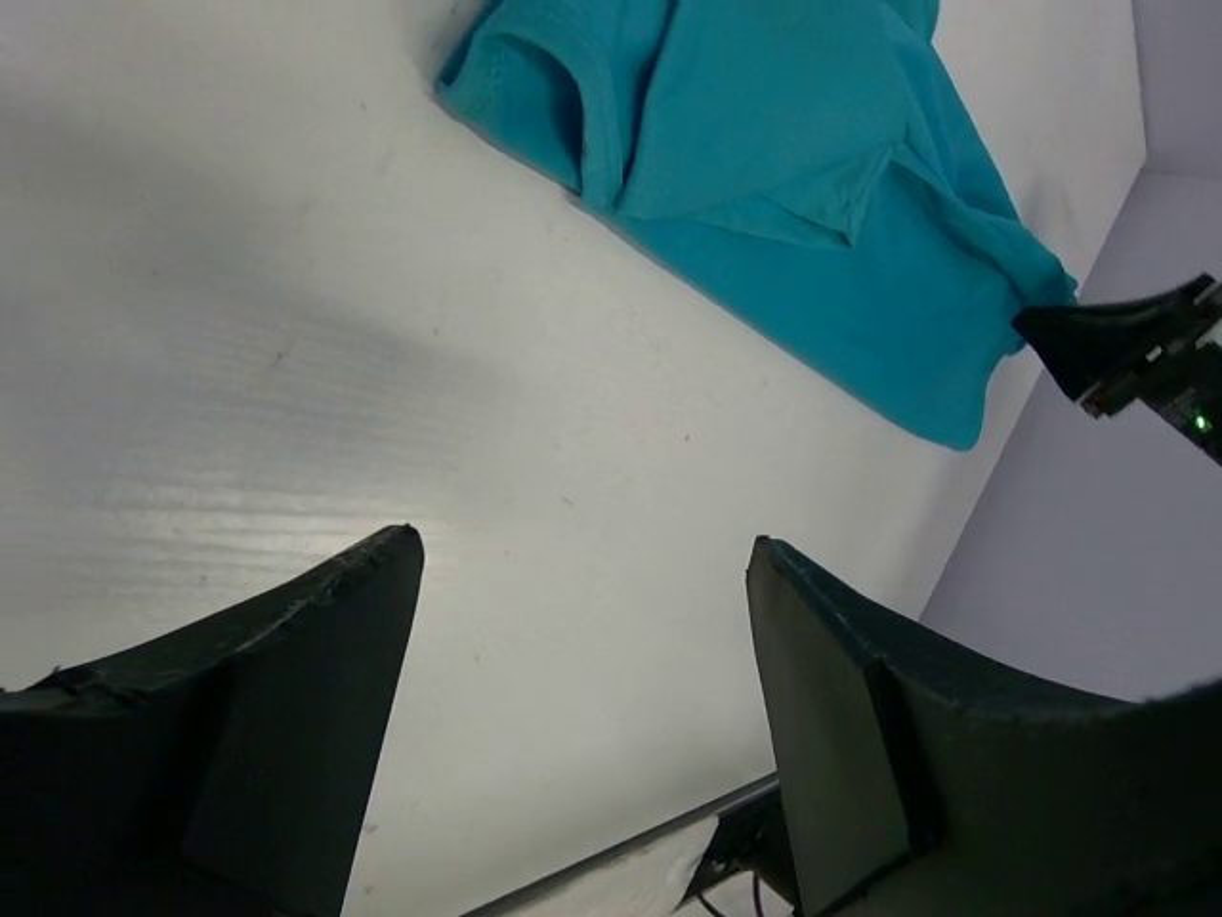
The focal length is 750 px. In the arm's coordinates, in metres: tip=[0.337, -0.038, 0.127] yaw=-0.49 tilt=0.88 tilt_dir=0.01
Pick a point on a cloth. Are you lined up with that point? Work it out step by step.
Cloth: at (787, 148)
Spot straight below the gripper: (310, 392)
Error right in the picture ≈ 0.180 m
Error up in the picture ≈ 0.055 m
Picture right, in the arm's axes = (cos(yaw), sin(yaw)) = (cos(-0.49), sin(-0.49)) = (0.882, -0.471)
Picture up, in the arm's axes = (-sin(yaw), cos(yaw)) = (0.471, 0.882)
Move = error right × picture right + error up × picture up = 0.180 × (0.882, -0.471) + 0.055 × (0.471, 0.882) = (0.185, -0.036) m
Goal = tip + move = (0.337, -0.038) + (0.185, -0.036) = (0.522, -0.074) m
Length of the move = √(0.185² + (-0.036)²) = 0.188 m
Lined up (within 0.02 m)? 0.188 ≥ 0.02, so no
